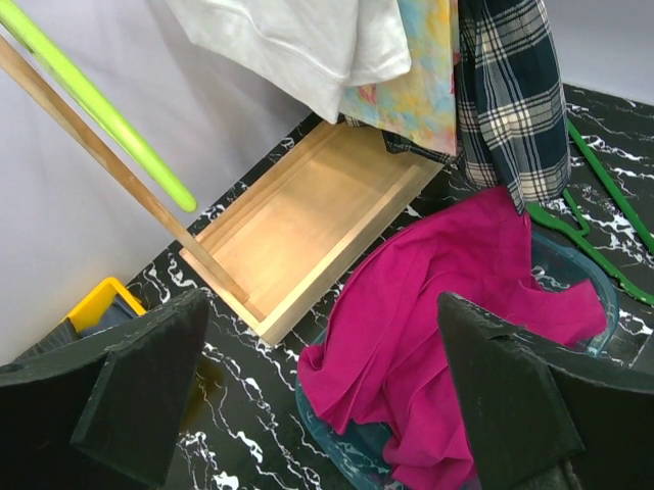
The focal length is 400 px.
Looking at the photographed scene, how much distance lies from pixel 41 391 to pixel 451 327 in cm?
11.3

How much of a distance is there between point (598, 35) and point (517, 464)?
0.845 m

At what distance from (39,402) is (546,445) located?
0.297 ft

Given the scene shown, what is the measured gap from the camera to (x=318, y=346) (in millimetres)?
479

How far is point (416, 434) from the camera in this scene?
40.9cm

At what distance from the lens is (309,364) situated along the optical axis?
18.43 inches

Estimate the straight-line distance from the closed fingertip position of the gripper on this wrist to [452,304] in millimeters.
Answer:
46

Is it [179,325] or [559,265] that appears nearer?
[179,325]

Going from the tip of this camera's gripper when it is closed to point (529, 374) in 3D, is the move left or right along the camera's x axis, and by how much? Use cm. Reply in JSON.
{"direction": "right", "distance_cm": 4.4}

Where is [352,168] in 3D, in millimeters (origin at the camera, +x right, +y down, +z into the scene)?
(44, -149, 742)

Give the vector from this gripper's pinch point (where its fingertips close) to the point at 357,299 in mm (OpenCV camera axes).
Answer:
(36, 41, 324)

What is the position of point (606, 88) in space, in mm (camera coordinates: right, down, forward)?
(492, -285, 698)

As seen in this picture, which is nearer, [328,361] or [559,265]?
[328,361]

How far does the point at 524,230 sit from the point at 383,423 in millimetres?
299

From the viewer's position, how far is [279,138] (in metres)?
0.842

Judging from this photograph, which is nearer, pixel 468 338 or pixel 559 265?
pixel 468 338

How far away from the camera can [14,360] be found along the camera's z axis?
643 millimetres

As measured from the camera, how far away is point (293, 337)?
1.969ft

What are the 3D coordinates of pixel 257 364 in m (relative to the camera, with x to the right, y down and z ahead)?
(-0.106, 0.173, 0.591)

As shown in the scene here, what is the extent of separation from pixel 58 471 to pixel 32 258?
65.9cm

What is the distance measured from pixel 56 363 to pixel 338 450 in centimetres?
43.9

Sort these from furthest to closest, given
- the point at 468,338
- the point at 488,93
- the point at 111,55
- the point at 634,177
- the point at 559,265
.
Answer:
the point at 634,177 → the point at 111,55 → the point at 559,265 → the point at 488,93 → the point at 468,338

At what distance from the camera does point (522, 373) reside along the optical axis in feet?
0.281

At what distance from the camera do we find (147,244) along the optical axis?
2.406 feet

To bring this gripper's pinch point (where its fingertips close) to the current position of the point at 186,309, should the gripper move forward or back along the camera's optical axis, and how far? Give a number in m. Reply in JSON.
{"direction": "back", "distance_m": 0.023}

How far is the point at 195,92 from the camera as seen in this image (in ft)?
2.155

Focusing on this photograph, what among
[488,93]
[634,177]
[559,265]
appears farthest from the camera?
[634,177]
